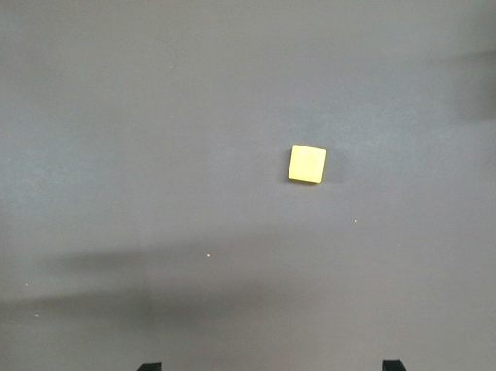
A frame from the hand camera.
[INFO] sideways offset of the yellow block from fingertips: right 2.8 cm
[INFO] wrist frame vert delta from the gripper's centerline to the yellow block: up 11.1 cm
[INFO] remaining gripper advance to the yellow block: 39.1 cm
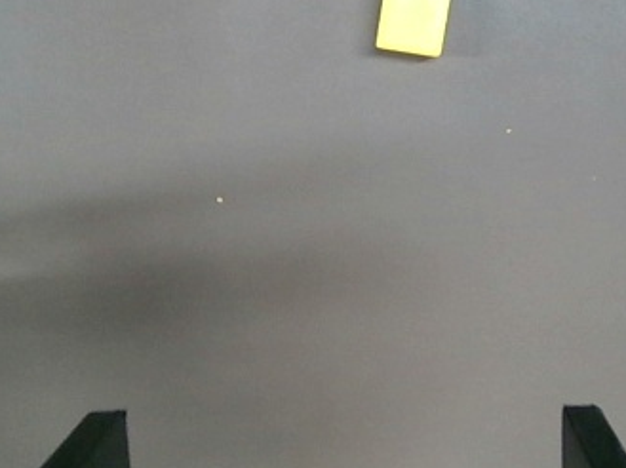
[INFO] sideways offset of the yellow block from fingertips: right 2.8 cm
[INFO] wrist frame vert delta from the gripper's centerline to the yellow block: up 11.4 cm
[INFO] remaining gripper advance to the yellow block: 39.2 cm
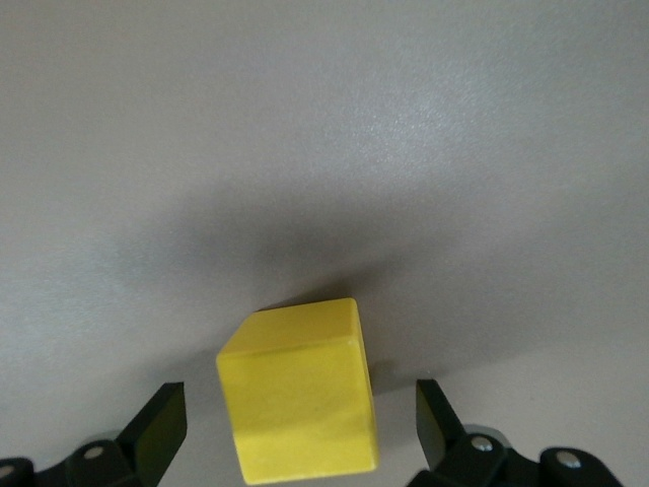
[INFO] wrist frame vert delta from the gripper's centerline to the yellow block: up 2.1 cm
